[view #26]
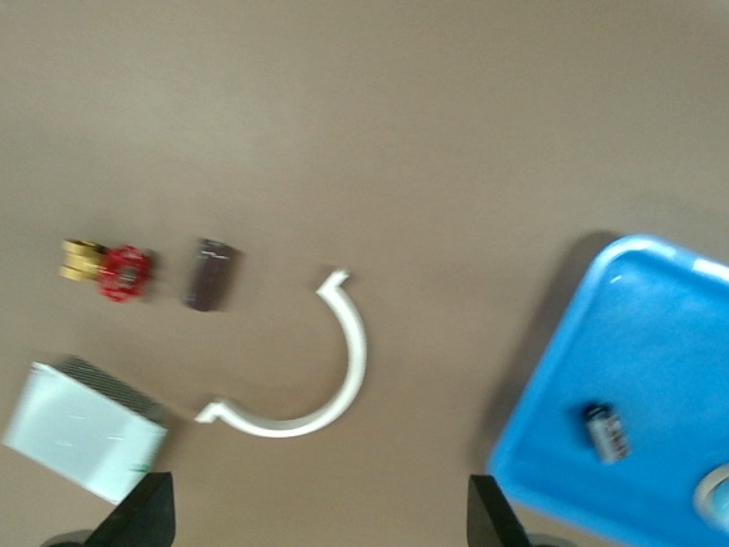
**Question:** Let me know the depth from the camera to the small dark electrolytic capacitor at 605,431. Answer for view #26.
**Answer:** Roughly 45.0 centimetres

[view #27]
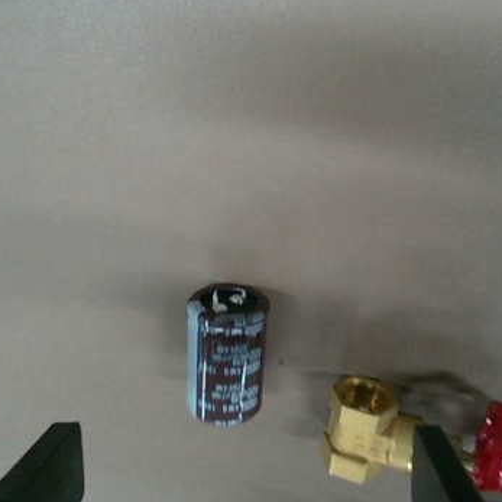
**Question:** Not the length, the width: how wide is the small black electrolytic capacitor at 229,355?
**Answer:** Roughly 2.8 centimetres

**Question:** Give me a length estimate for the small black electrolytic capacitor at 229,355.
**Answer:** Roughly 5.3 centimetres

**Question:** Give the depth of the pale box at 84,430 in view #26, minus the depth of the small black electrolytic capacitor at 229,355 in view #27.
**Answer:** 27.1 centimetres

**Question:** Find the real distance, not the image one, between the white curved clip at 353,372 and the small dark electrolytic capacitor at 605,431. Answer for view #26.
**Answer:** Roughly 23.6 centimetres

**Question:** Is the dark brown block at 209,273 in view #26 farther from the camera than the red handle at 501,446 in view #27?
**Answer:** Yep

